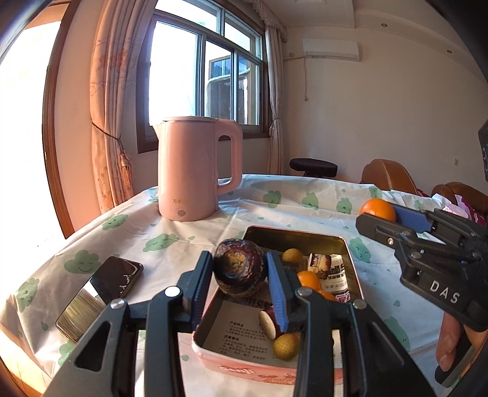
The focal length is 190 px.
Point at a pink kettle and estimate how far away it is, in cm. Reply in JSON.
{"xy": [195, 168], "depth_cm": 35.5}
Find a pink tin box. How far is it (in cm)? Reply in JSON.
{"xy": [351, 263], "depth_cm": 19.4}
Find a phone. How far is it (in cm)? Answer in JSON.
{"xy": [117, 276], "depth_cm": 20.8}
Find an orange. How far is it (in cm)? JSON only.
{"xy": [378, 208], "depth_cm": 11.9}
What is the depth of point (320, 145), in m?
2.29
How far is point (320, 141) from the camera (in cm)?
226.7
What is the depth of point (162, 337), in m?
0.05
